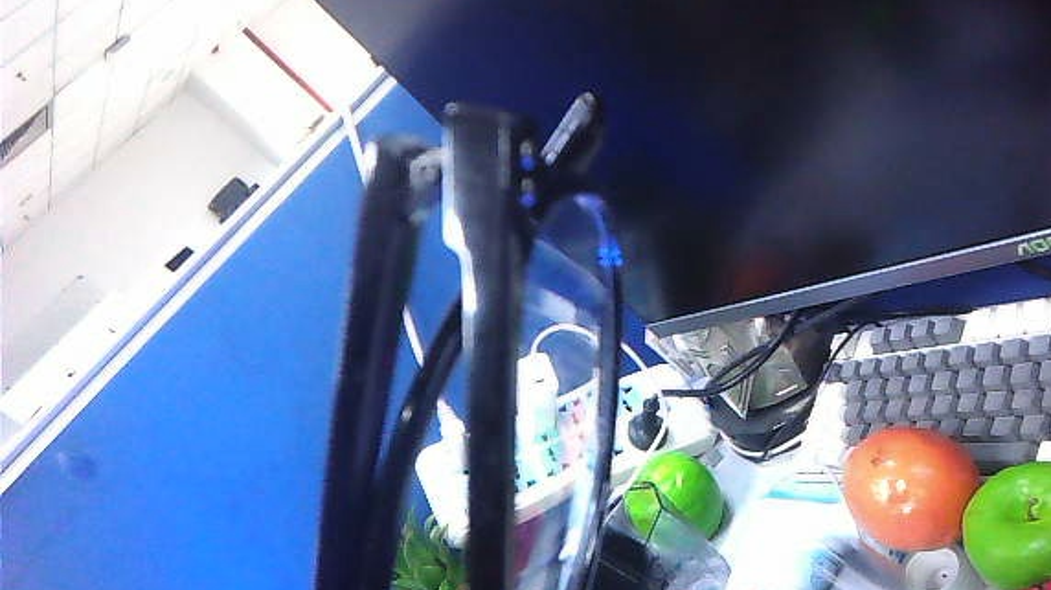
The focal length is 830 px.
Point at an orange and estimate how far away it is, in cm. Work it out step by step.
Position in the image: (912, 478)
Edge pixels: (844, 489), (974, 489)
Apparent size = 974 - 844 = 130 px
Actual size ≈ 7.4 cm
Distance = focal length * actual size / apparent size = 830 * 7.4 / 130 = 47.2 cm
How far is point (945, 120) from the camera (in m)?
0.379
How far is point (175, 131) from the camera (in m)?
6.428
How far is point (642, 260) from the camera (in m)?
0.592
